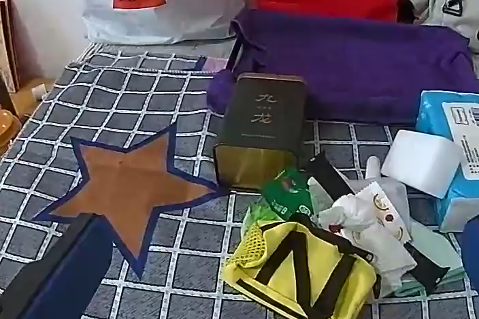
(1) Direction in the image for moving the checked cloth @ <173, 313> to the mint-green cloth @ <438, 258>? Answer up or down.
Solution: Up.
(2) To get to the blue tissue pack, does the checked cloth @ <173, 313> need to travel up or down in the frame?
Solution: Up.
(3) The white patterned cloth @ <377, 217> is fixed. To meet it, should the folded purple towel @ <355, 60> go farther from the camera or closer to the camera? Reply with one of those two words.
Solution: Closer.
(4) Toward the white patterned cloth @ <377, 217> in the image: is the blue tissue pack moved up or down?
Solution: Down.
(5) Which horizontal direction in the frame leads the mint-green cloth @ <438, 258> to the checked cloth @ <173, 313>?
Solution: Left.
(6) For reaching the checked cloth @ <173, 313>, does the folded purple towel @ <355, 60> go up or down in the picture?
Solution: Down.
(7) Taking the dark tin @ <261, 128> as the fixed target, in which direction, right or left, must the folded purple towel @ <355, 60> travel within the frame?
Solution: Left.
